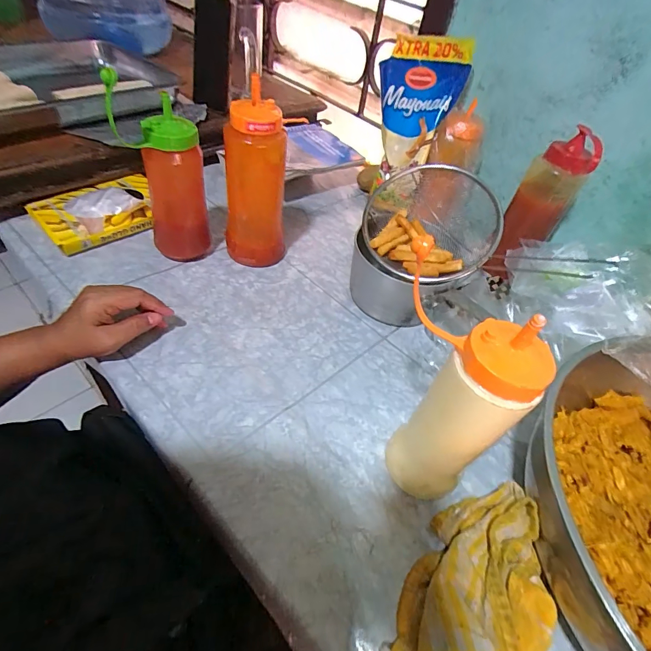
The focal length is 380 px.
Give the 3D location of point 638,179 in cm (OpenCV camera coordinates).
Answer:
(43.3, -20.2, 52.8)

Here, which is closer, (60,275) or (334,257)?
(60,275)

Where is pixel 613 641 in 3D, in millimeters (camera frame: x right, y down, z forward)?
(202, 221, 267)

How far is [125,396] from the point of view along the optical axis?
0.403 meters

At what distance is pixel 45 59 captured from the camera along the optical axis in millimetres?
738

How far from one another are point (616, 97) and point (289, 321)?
0.517m

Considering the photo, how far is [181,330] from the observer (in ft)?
1.534

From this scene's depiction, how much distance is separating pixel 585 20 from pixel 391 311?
0.434 m

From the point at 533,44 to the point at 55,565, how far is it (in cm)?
81.2

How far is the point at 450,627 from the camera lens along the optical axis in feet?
0.908

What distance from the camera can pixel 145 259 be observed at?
54.3 cm

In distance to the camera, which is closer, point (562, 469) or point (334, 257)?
point (562, 469)

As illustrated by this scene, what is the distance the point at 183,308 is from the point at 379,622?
39.2 cm

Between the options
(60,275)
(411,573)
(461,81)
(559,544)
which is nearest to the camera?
(559,544)

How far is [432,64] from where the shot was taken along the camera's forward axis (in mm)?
603

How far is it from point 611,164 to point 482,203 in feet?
0.589

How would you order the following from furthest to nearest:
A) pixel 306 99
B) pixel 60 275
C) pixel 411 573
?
pixel 306 99 → pixel 60 275 → pixel 411 573

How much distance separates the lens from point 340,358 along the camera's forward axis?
48.2cm

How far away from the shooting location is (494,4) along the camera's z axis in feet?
1.705

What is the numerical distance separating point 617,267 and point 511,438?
0.257 meters

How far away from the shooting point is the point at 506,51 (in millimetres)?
552

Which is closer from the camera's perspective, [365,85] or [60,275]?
[60,275]

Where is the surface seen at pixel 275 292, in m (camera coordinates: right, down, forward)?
(-0.071, -0.047, 0.545)
